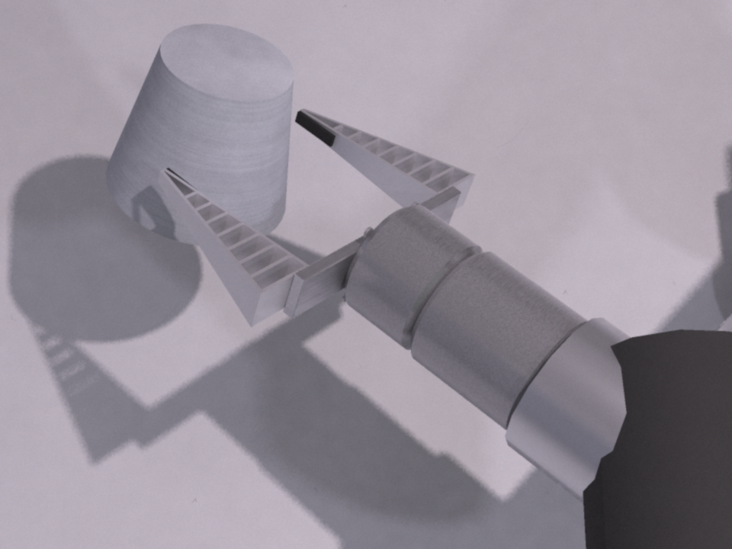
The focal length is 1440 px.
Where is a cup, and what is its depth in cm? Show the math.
Position in the image: (208, 130)
Endpoints: (123, 129), (289, 139)
Span in pixels = sqrt((289 - 123)^2 + (139 - 129)^2) = 166 px
Physical span: about 7.9 cm
Depth = focal length * physical span / span in pixels = 1440 * 7.9 / 166 = 68.5 cm
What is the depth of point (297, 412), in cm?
80.9
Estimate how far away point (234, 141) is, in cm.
66.2
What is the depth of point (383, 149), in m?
0.72
